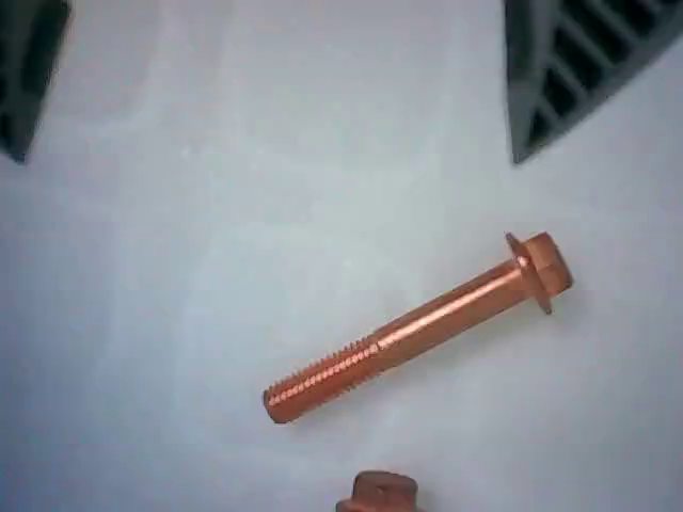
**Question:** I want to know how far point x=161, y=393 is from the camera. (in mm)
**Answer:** ~252 millimeters

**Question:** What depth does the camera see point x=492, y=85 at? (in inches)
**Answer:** ~9.3 inches

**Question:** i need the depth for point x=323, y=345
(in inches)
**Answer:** ~9.8 inches

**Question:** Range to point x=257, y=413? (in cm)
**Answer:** ~25.4 centimeters

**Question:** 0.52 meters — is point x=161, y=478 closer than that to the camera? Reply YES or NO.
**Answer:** YES

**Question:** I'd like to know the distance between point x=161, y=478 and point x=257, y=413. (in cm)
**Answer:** ~6.2 centimeters

